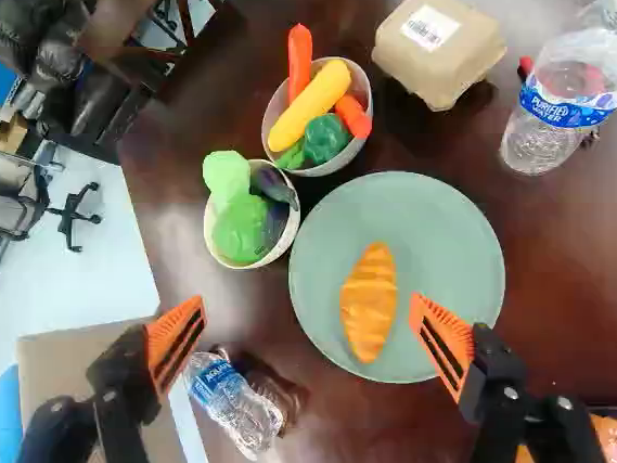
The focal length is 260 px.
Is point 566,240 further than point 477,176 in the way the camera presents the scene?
No

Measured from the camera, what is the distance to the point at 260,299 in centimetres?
40.5

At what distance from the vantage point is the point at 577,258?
24.5 centimetres

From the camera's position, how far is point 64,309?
225.1 centimetres

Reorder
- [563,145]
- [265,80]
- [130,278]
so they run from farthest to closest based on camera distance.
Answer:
[130,278] → [265,80] → [563,145]

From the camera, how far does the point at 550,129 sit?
0.212 metres

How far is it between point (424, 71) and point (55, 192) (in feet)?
12.980

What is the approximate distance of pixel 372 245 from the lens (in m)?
0.315

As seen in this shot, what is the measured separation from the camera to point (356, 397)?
30.8 cm

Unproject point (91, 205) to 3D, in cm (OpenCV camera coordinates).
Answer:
(-203.4, -24.4, 241.1)

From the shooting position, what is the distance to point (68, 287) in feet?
7.532

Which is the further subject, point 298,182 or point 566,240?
point 298,182

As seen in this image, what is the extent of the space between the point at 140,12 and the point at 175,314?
85.1 cm

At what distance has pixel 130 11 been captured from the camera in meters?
0.640

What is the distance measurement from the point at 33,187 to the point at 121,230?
30.20 inches

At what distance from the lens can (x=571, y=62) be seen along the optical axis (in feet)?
0.526

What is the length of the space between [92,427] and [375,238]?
30.5 cm

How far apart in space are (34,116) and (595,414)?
3878mm

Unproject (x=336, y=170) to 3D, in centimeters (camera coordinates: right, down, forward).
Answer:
(4.2, -9.1, 39.5)

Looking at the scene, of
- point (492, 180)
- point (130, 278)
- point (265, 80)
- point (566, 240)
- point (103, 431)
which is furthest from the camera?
point (130, 278)

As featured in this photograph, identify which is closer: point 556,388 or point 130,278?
point 556,388

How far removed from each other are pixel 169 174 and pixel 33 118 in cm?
316.6

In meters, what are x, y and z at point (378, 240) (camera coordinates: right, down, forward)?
(0.091, 0.011, 0.335)
